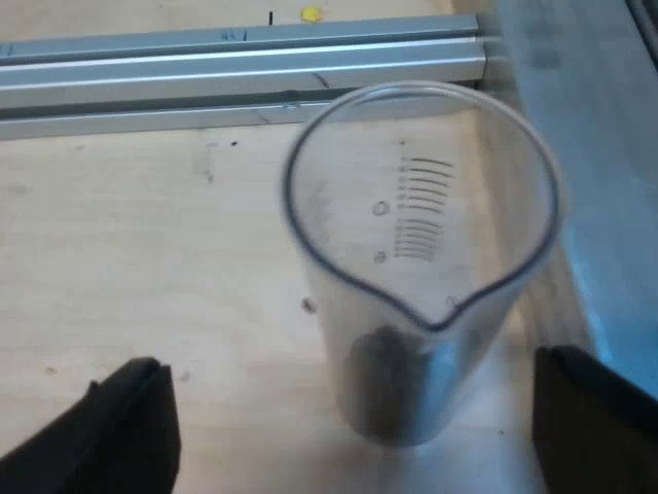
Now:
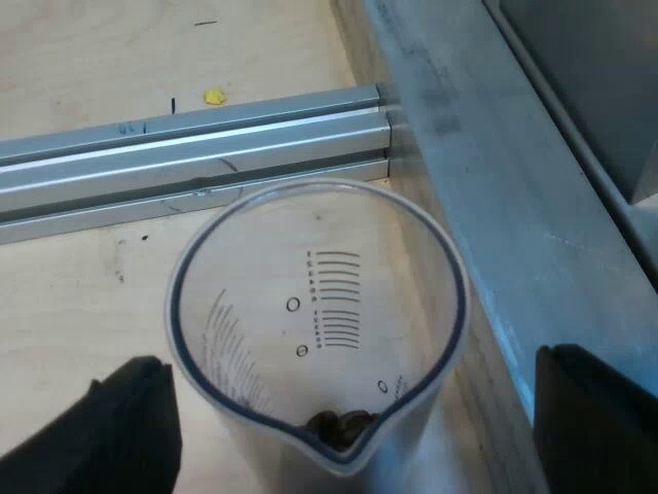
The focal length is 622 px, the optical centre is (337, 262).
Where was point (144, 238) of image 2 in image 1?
[234, 144]
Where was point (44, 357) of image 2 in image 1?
[136, 241]
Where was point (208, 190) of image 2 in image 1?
[298, 104]
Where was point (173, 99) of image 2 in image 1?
[271, 12]
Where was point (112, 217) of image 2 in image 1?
[205, 120]
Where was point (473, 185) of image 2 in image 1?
[566, 122]
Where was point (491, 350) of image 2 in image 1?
[563, 281]
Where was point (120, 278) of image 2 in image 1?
[209, 178]
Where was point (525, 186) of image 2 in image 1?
[620, 128]
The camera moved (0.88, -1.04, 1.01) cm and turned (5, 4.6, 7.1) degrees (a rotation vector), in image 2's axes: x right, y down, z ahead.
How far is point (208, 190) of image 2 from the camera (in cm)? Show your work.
In image 1: (298, 104)
Lens distortion: small
Without the rotation = (298, 104) rotated by (-5, -4.6, -7.1) degrees = (233, 168)
Parallax in x = 233 - 208 = 25 px
Pixels from centre = 233 - 337 = -104 px
Depth = (focal length * move right - pixels from centre * move ahead) / parallax = (622 * 0.88 - (-104) * 1.01) / 25 = (547.36 - (-105.04)) / 25 = 652.4 / 25 = 26.1 cm
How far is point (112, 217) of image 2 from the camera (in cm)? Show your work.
In image 1: (205, 120)
Lens distortion: small
Without the rotation = (205, 120) rotated by (-5, -4.6, -7.1) degrees = (141, 194)
Parallax in x = 141 - 112 = 29 px
Pixels from centre = 141 - 337 = -196 px
Depth = (focal length * move right - pixels from centre * move ahead) / parallax = (622 * 0.88 - (-196) * 1.01) / 29 = (547.36 - (-197.96)) / 29 = 745.32 / 29 = 25.7 cm
